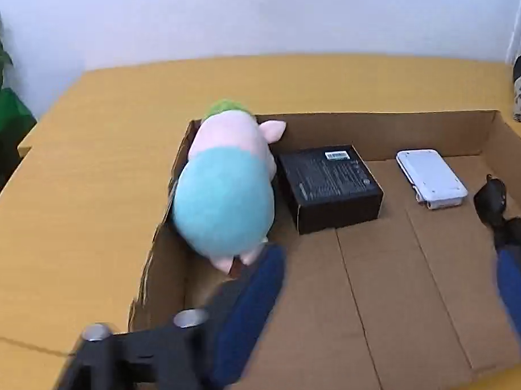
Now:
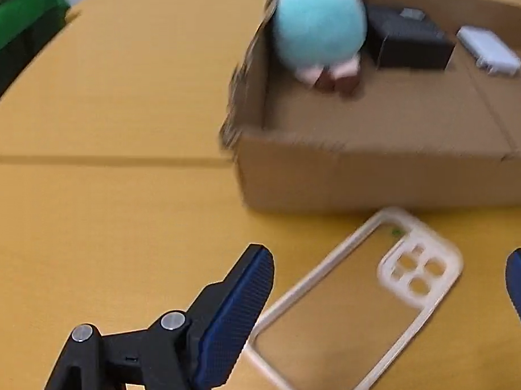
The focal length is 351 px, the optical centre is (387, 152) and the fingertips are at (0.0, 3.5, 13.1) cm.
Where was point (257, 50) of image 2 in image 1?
[159, 259]
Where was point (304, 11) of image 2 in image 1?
[200, 209]
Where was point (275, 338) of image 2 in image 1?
out of view
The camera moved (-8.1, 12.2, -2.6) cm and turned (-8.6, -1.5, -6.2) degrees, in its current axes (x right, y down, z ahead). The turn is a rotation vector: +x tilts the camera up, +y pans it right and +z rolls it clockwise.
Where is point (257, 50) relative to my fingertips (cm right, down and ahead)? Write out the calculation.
In image 1: (159, 259)
Lens distortion: too large to triangulate
Estimated depth ≈ 27.2 cm
Right of the camera ≈ -11.0 cm
Down from the camera ≈ -8.6 cm
From the fingertips = (right, down, depth) − fingertips = (-11.0, -8.6, 27.2) − (0.0, 3.5, 13.1) = (-11.0, -12.1, 14.1) cm
Would closing now pinch that exact spot? no
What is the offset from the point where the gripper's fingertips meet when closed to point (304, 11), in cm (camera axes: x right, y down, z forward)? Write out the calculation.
In image 1: (200, 209)
Lens distortion: too large to triangulate
Estimated depth ≈ 29.9 cm
Right of the camera ≈ -7.7 cm
Down from the camera ≈ -13.1 cm
From the fingertips = (right, down, depth) − fingertips = (-7.7, -13.1, 29.9) − (0.0, 3.5, 13.1) = (-7.7, -16.6, 16.8) cm
Would closing now pinch that exact spot? no
